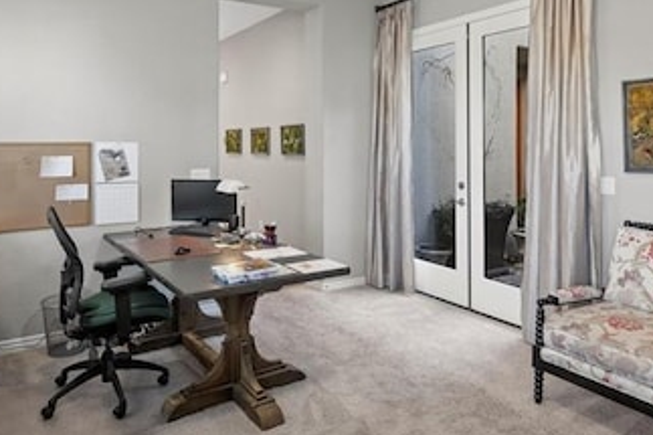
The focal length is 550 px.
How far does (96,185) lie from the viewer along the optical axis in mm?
3907

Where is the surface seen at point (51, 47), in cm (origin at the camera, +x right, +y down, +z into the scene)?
(-188, -117, 363)

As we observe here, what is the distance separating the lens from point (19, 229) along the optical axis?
3.69m

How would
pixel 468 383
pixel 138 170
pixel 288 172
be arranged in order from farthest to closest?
pixel 288 172, pixel 138 170, pixel 468 383

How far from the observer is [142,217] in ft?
13.5

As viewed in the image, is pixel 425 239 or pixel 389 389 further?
pixel 425 239

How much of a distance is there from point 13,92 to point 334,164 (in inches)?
105

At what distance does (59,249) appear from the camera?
382 cm

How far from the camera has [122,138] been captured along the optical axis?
398 cm

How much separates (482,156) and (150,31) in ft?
8.94

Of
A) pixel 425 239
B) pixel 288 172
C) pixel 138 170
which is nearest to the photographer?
pixel 138 170

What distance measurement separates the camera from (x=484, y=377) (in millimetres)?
3357

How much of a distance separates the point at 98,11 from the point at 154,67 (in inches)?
21.6

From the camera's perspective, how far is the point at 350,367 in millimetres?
3490

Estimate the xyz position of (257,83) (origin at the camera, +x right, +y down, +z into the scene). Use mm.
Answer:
(-846, -1667, 6625)

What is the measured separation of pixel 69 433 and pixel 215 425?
667mm

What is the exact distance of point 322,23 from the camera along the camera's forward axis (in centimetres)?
485

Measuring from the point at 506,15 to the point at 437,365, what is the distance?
2516mm

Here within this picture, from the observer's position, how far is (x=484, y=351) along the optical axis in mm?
3747

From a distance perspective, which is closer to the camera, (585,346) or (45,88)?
(585,346)

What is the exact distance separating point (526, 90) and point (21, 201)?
11.7ft

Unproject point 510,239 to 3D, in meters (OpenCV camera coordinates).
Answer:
(1.41, 0.14, 4.31)
